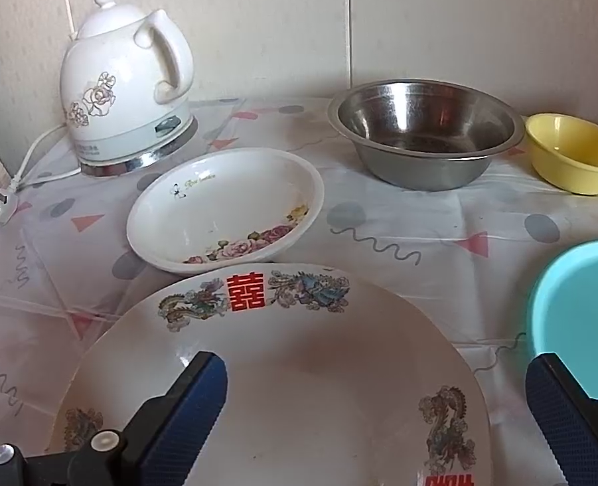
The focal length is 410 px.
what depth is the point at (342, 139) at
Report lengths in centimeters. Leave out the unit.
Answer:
40.2
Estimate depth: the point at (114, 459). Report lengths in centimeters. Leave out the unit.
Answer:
6.9
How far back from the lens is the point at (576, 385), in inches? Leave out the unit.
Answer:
3.0
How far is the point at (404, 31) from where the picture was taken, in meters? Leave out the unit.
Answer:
0.427
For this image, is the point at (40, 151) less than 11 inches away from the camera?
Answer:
nope
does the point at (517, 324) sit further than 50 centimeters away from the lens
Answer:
nope
